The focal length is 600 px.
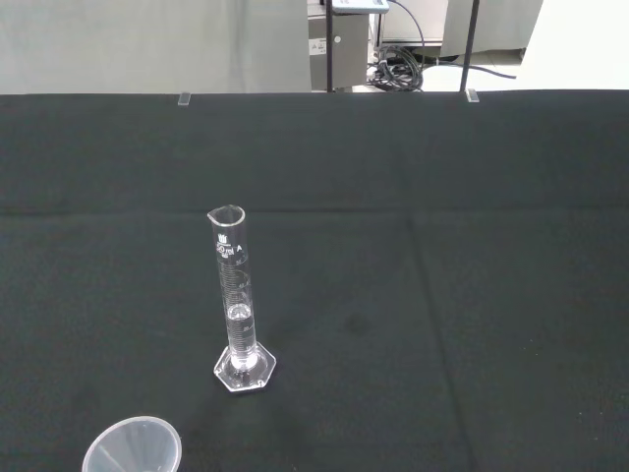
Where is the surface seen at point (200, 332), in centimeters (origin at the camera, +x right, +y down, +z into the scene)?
(-12.4, 10.2, 64.2)

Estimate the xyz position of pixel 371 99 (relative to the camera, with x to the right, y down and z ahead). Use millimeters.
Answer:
(95, -237, 1038)

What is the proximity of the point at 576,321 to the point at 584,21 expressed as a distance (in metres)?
0.932

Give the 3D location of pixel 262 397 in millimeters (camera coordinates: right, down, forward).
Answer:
(-52, 155, 581)

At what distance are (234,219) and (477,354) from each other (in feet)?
0.996

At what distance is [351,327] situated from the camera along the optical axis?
648mm

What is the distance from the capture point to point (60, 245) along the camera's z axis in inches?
29.39

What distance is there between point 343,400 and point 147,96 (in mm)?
685

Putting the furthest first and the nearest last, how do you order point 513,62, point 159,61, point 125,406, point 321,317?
point 513,62
point 159,61
point 321,317
point 125,406

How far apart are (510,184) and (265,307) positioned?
1.333ft

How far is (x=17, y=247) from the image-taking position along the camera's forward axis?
74.3cm

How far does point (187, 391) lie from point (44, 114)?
621 millimetres

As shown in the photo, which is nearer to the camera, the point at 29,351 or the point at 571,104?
the point at 29,351

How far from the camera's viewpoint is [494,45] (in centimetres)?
252.9

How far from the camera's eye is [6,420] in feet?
1.842

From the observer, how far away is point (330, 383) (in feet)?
1.949

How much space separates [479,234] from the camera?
76.9 cm

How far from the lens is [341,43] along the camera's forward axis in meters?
2.111

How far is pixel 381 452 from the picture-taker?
1.769ft

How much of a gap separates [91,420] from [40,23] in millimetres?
1514

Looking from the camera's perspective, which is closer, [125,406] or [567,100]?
[125,406]

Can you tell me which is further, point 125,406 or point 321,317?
point 321,317

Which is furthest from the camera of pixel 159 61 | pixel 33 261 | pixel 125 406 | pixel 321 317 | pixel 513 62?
pixel 513 62
